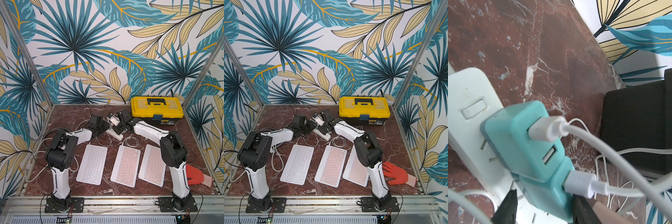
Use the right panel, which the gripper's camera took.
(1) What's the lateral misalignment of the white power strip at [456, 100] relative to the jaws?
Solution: 5.6 cm to the left
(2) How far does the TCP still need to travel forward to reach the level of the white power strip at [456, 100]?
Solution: ~2.3 cm
